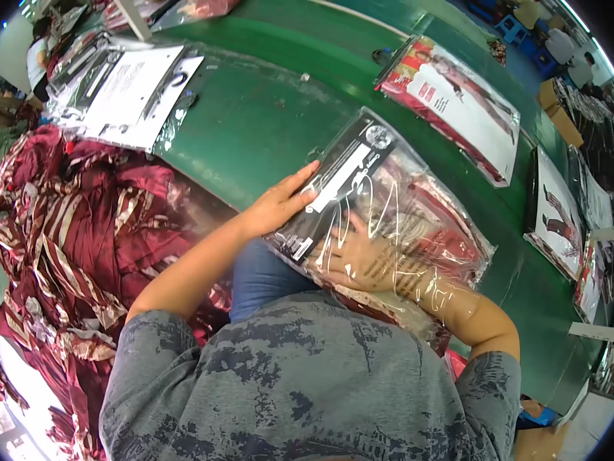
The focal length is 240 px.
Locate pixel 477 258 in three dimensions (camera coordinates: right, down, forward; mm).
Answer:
(315, 48, 349)

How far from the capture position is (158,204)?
0.553m

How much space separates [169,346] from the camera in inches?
8.28

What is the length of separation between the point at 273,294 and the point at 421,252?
0.313m

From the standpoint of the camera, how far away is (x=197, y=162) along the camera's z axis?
0.454 meters

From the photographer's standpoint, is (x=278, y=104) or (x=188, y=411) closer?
(x=188, y=411)

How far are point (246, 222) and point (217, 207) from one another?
397 millimetres

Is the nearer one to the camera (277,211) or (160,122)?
(277,211)

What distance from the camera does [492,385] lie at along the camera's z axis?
171 mm

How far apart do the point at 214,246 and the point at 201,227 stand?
0.325 metres

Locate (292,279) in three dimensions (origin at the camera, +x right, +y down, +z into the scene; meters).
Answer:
(-0.031, 0.107, 0.513)

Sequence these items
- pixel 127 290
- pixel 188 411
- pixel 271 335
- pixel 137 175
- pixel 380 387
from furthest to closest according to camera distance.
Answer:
1. pixel 137 175
2. pixel 127 290
3. pixel 271 335
4. pixel 380 387
5. pixel 188 411

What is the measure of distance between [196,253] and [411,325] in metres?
0.356

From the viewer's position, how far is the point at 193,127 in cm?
45.7

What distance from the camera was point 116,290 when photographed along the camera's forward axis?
16.22 inches

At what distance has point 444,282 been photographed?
0.313 m

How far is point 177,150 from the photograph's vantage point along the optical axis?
452mm

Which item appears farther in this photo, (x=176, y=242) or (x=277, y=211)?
(x=176, y=242)

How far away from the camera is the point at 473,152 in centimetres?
43.3

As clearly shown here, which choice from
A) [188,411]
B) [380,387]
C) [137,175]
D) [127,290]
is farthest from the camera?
[137,175]

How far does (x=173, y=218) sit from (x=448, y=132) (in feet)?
2.401

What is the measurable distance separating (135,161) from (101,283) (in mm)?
456

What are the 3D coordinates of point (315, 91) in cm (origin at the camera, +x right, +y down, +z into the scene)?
(2.1, -31.2, 46.4)
